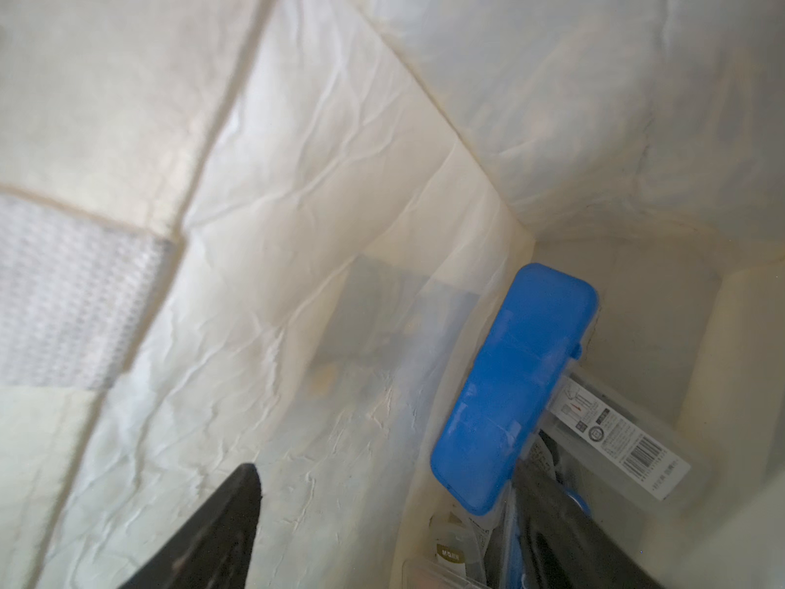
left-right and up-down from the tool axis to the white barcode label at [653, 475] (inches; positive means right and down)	(6.2, 3.5)
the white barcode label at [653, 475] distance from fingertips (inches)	7.5
